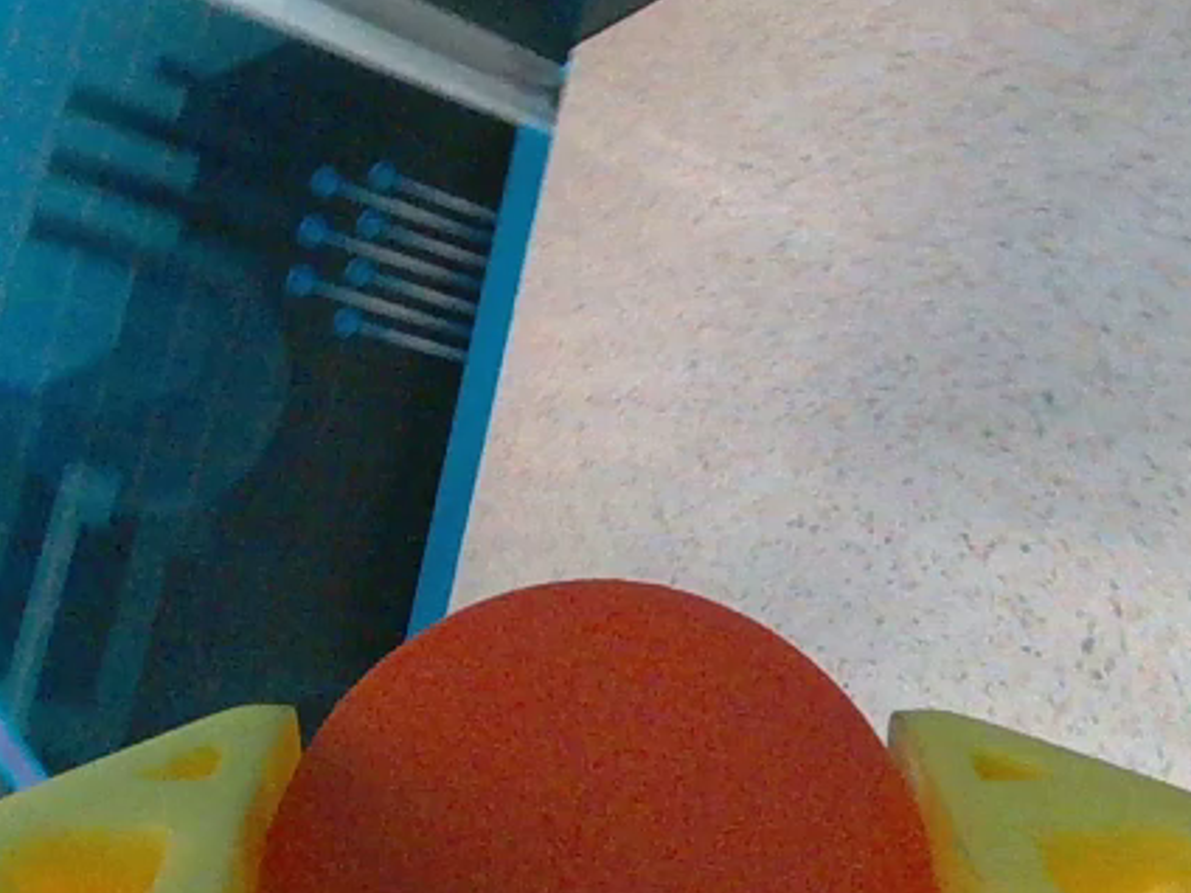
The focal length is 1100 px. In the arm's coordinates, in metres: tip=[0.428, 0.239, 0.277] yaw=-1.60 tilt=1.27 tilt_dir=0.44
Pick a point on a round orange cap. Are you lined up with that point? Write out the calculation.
Round orange cap: pixel (596, 807)
Where the gripper would land if lowered straight down: (601, 773)
Error right in the picture ≈ 0.010 m
Error up in the picture ≈ -0.006 m
Picture right, in the arm's axes = (cos(yaw), sin(yaw)) = (cos(-1.60), sin(-1.60)) = (-0.029, -1.000)
Picture up, in the arm's axes = (-sin(yaw), cos(yaw)) = (1.000, -0.029)
Move = error right × picture right + error up × picture up = 0.010 × (-0.029, -1.000) + (-0.006) × (1.000, -0.029) = (-0.006, -0.010) m
Goal = tip + move = (0.428, 0.239) + (-0.006, -0.010) = (0.422, 0.229) m
Length of the move = √((-0.006)² + (-0.010)²) = 0.012 m
Lined up (within 0.02 m)? 0.012 < 0.02, so yes
